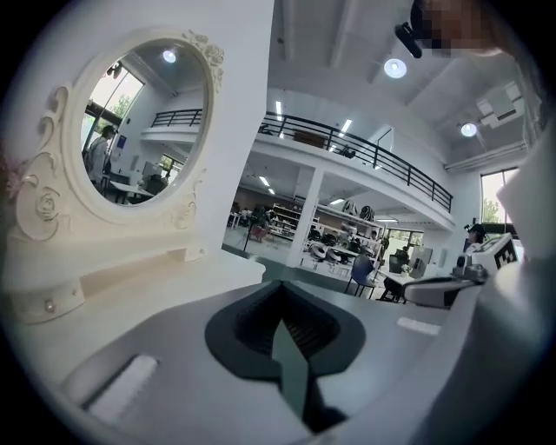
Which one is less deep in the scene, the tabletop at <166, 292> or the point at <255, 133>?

the tabletop at <166, 292>

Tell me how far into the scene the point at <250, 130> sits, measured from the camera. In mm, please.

919 mm

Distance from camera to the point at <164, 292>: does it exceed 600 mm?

no

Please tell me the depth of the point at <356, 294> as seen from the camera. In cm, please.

215.5 cm

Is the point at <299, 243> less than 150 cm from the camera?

no

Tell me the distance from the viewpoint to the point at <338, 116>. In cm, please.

339.2 cm

